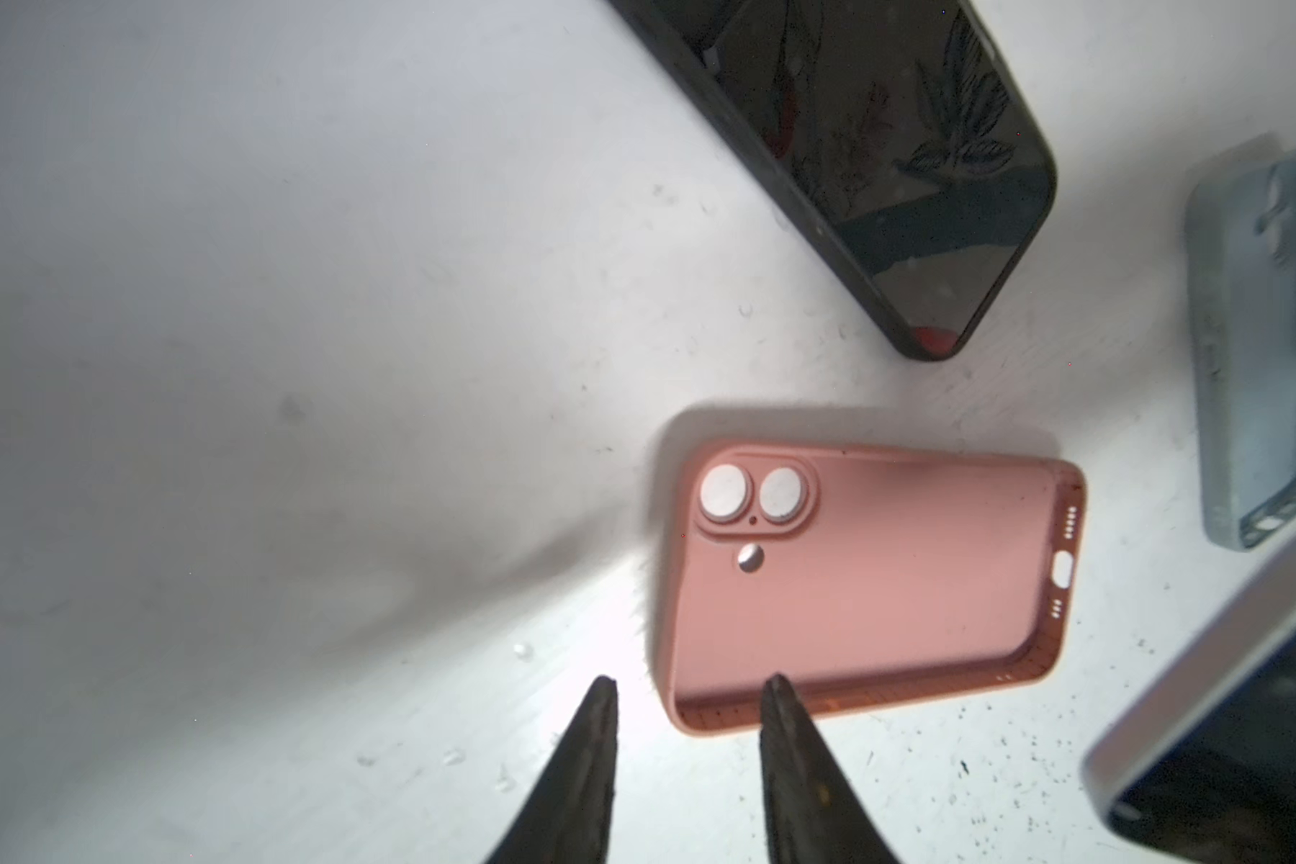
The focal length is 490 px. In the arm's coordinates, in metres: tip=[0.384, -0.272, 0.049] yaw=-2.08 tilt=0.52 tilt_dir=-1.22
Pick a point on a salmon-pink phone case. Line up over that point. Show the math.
Salmon-pink phone case: pixel (880, 580)
Spot straight below the gripper: (637, 621)
Offset right in the picture: about 0.078 m
Offset up in the picture: about -0.001 m
Picture right, in the arm's axes = (cos(yaw), sin(yaw)) = (cos(-2.08), sin(-2.08)) = (-0.487, -0.873)
Picture up, in the arm's axes = (-sin(yaw), cos(yaw)) = (0.873, -0.487)
Move = offset right * picture right + offset up * picture up = 0.078 * (-0.487, -0.873) + (-0.001) * (0.873, -0.487) = (-0.039, -0.068) m
Goal = tip + move = (0.384, -0.272) + (-0.039, -0.068) = (0.345, -0.340) m
Length of the move = sqrt((-0.039)^2 + (-0.068)^2) = 0.078 m
Lined up before moving (within 0.02 m)? 0.078 >= 0.02, so no
